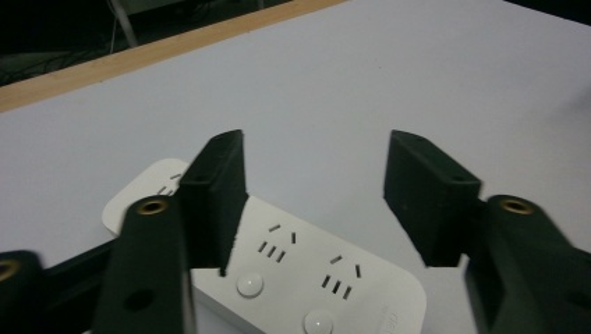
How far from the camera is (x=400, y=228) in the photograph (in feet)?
0.731

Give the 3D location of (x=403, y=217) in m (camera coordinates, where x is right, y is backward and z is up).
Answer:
(0.035, -0.097, -0.016)

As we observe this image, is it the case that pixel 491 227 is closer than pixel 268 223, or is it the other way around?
pixel 491 227

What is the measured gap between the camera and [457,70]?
1.204 ft

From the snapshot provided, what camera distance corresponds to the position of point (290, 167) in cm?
26.4

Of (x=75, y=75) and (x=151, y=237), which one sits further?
(x=75, y=75)

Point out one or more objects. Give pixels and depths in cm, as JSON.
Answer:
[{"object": "power strip", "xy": [307, 277], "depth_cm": 16.9}]

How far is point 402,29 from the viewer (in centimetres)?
44.0

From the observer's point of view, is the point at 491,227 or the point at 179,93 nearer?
the point at 491,227

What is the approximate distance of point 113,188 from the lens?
25.0 centimetres

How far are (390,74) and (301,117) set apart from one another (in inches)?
5.27

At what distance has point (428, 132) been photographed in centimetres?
29.2

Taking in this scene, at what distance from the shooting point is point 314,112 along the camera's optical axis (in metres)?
0.315

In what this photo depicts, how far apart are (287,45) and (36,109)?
30.1 centimetres

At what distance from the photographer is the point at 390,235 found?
219 millimetres

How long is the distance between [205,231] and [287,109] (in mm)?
251

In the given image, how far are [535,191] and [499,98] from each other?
129 millimetres

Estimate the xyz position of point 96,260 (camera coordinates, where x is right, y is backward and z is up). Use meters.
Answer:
(-0.046, -0.070, -0.022)
